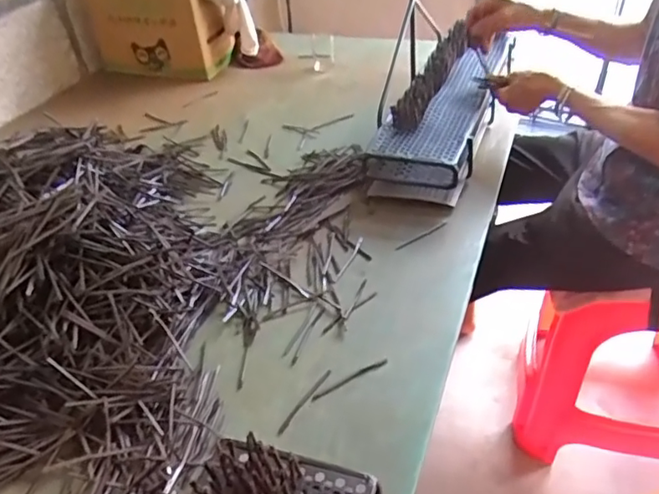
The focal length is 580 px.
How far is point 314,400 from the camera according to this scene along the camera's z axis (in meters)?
0.62

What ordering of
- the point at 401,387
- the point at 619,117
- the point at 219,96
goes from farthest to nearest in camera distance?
the point at 219,96, the point at 619,117, the point at 401,387

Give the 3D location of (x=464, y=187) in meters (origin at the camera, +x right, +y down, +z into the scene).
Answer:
(0.226, -0.098, 0.958)

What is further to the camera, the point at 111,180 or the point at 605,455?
the point at 605,455

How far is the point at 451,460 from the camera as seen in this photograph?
3.909ft

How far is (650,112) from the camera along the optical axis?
798mm

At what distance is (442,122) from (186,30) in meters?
0.70

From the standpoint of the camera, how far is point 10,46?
133.9 centimetres

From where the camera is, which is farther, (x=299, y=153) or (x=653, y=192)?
(x=299, y=153)

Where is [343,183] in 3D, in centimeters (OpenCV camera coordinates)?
(2.5, -10.9, 100.2)

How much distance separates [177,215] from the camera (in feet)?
3.14

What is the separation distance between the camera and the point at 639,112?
809mm

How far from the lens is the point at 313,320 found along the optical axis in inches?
29.04

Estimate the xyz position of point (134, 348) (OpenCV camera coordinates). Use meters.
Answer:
(-0.225, 0.117, 0.673)

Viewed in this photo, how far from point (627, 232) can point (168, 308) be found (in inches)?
27.13

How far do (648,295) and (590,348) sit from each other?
0.16 meters

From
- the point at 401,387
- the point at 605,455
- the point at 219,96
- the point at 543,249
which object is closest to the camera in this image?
the point at 401,387

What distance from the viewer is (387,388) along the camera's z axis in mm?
639

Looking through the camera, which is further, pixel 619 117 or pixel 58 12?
pixel 58 12

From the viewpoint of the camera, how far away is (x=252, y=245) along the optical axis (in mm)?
867

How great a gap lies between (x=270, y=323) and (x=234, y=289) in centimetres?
7.8

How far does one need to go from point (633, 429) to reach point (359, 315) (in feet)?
2.36

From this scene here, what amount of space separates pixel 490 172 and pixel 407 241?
0.27 meters
